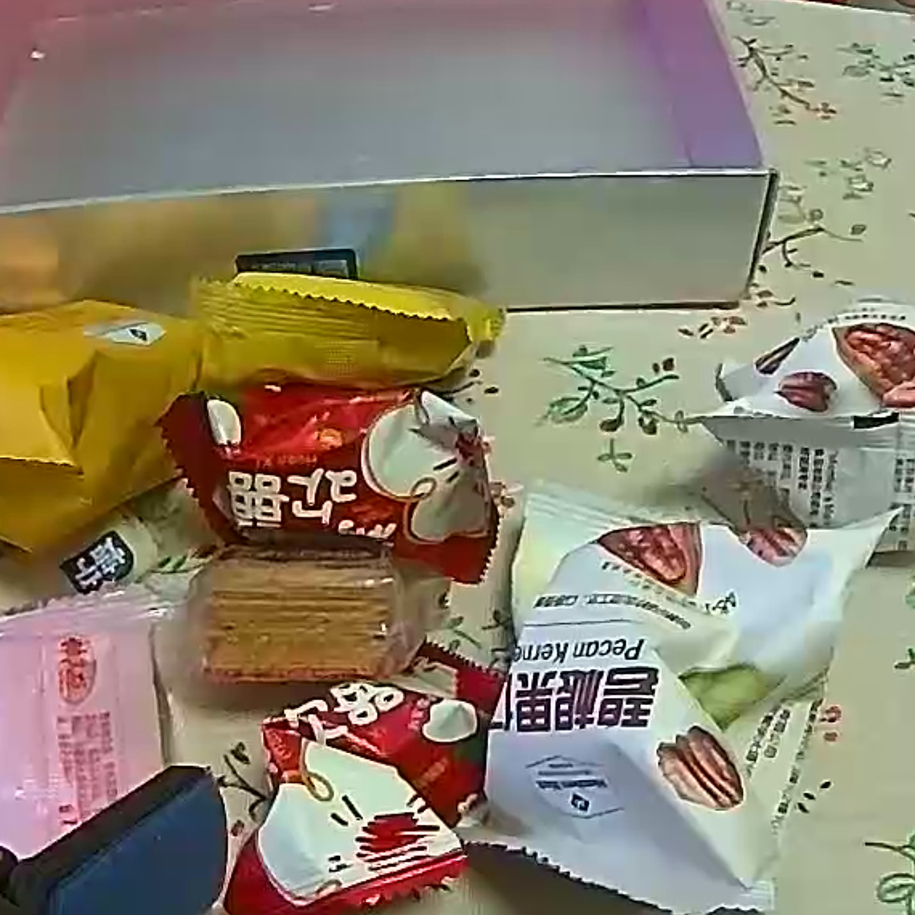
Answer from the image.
Operator: Looking at this photo's reflection in a mirror, which side of the picture is the red packet located at [288, 467] on, left or right?
[A] right
[B] left
Robot: [A] right
Operator: Which way should the camera pan to bring the yellow bag located at [21, 424] to the middle of the frame: right or left?
[A] right
[B] left
Robot: [B] left
Operator: Which direction, right or left, would you tug the red packet located at [288, 467] to get it farther from the middle of the image?
[A] right
[B] left
Robot: [B] left
